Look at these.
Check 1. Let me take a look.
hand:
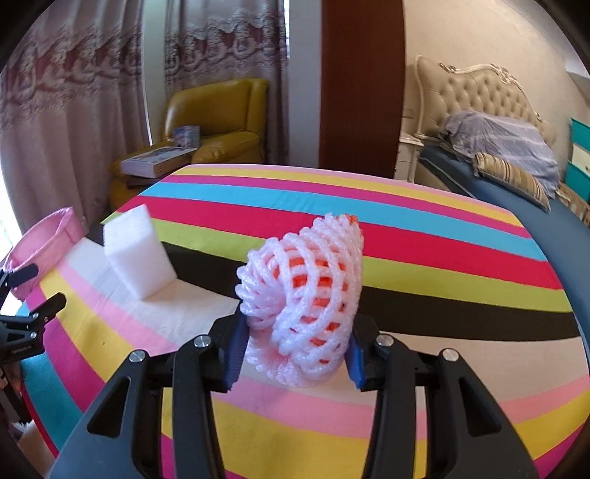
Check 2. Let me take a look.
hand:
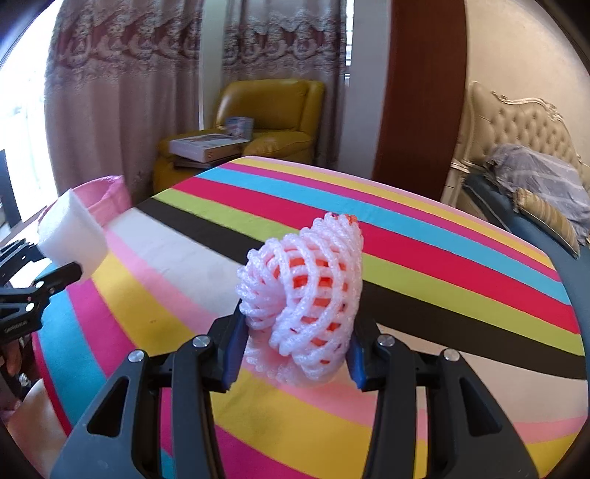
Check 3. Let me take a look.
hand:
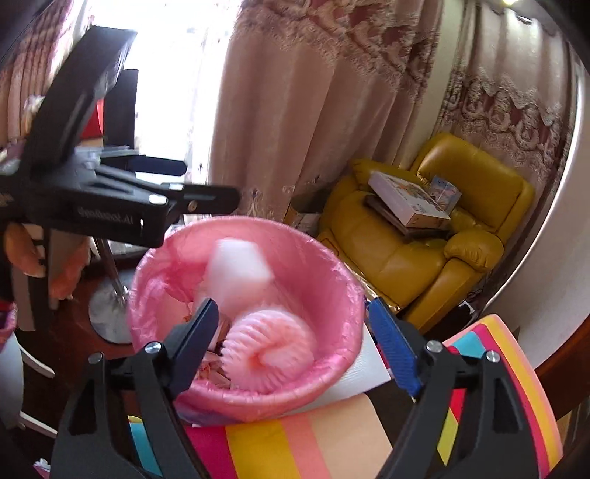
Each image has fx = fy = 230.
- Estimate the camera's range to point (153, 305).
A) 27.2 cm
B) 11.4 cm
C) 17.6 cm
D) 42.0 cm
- C
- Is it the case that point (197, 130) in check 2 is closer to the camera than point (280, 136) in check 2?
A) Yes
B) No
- B
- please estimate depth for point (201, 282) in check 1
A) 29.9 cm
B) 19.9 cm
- B
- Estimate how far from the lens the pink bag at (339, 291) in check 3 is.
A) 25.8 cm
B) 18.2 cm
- A
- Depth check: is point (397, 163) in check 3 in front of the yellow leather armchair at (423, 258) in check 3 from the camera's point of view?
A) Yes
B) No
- B
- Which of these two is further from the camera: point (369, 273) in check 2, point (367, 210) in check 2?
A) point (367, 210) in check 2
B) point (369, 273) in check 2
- A
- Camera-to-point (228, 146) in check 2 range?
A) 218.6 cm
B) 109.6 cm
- B
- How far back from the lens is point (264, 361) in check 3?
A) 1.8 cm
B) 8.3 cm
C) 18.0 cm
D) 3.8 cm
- C
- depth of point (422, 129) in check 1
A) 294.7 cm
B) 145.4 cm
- B
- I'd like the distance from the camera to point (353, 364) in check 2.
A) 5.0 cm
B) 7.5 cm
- B
